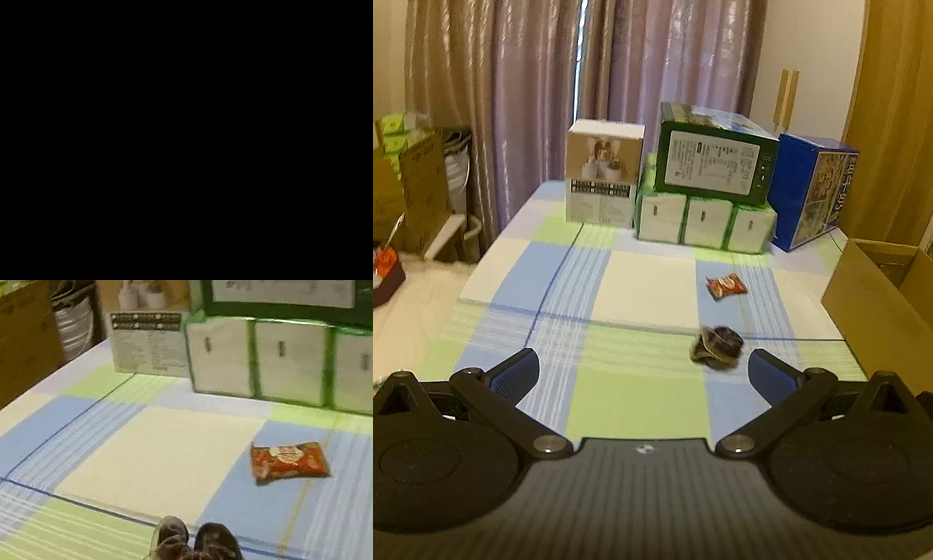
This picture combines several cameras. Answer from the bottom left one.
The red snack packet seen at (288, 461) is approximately 2.9 centimetres in width.
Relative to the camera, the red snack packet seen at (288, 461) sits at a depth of 34.3 centimetres.
